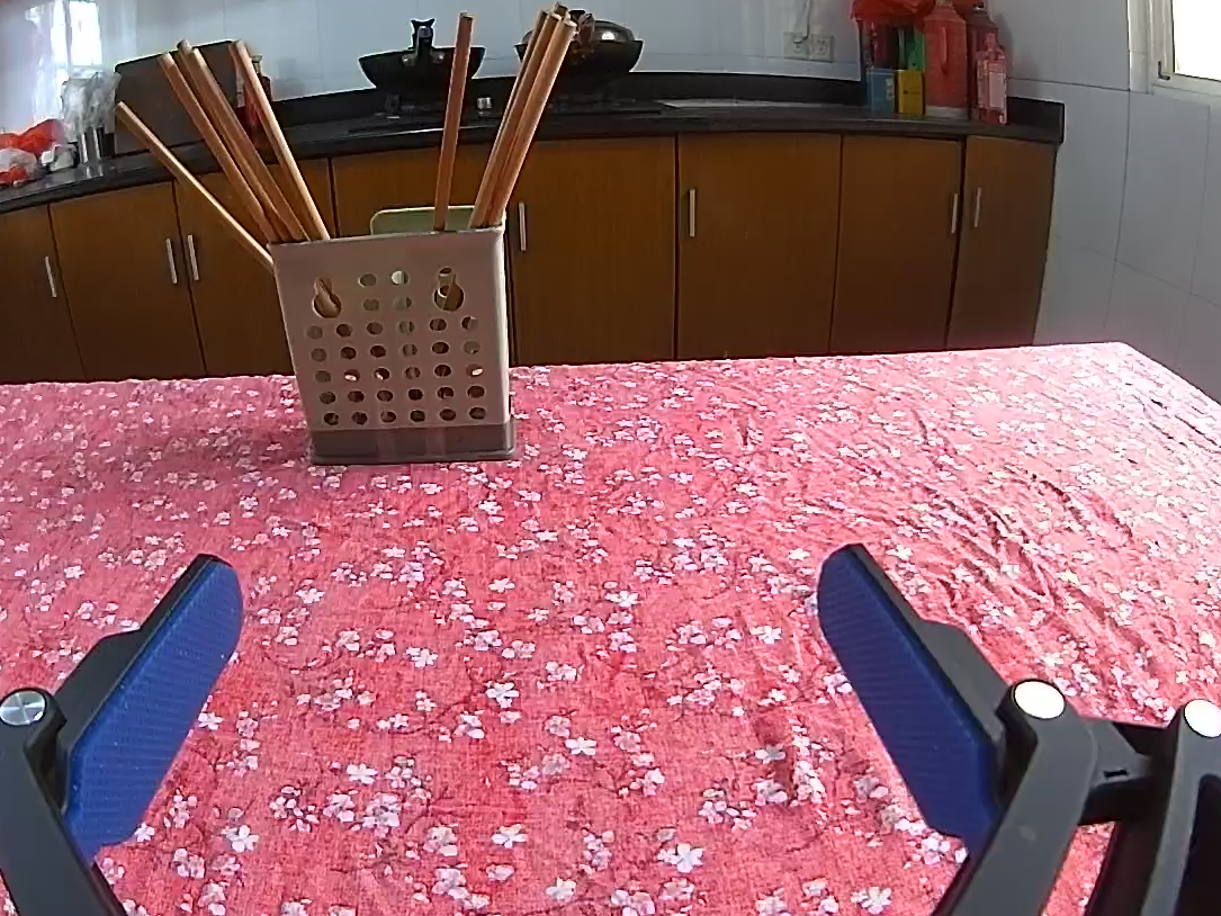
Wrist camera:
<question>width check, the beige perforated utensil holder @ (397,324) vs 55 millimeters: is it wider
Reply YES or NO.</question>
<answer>YES</answer>
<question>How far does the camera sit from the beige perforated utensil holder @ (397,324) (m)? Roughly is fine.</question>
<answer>Roughly 0.38 meters</answer>
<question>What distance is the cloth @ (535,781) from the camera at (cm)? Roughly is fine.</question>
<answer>Roughly 21 centimeters</answer>
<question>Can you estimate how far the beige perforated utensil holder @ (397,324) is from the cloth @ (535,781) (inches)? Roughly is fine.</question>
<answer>Roughly 10 inches</answer>
